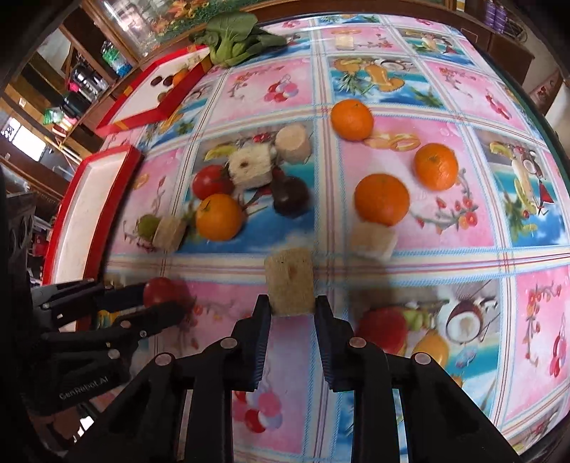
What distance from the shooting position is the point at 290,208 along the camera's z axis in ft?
0.464

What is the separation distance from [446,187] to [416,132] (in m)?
0.069

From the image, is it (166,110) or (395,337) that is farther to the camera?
(166,110)

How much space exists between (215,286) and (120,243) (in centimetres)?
15.4

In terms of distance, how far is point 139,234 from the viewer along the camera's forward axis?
0.170m

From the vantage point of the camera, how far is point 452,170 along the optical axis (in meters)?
0.112

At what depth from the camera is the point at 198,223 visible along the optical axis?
0.483 ft

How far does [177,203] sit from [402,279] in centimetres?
20.4

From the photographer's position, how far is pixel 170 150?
0.220m

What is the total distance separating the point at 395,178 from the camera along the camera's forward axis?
0.119 m

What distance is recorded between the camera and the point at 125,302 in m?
0.133

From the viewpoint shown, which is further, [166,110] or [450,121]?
[166,110]

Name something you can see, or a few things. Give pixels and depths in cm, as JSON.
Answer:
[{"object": "beige spongy block", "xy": [290, 286], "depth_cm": 11.2}]

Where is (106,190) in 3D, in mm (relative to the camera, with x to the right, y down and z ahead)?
(-275, -82, 234)

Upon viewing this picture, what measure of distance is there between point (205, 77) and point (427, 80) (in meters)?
0.342

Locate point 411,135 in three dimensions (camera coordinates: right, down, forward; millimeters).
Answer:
(106, -96, 155)

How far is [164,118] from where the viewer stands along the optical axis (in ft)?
0.818

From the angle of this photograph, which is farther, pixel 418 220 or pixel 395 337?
pixel 418 220
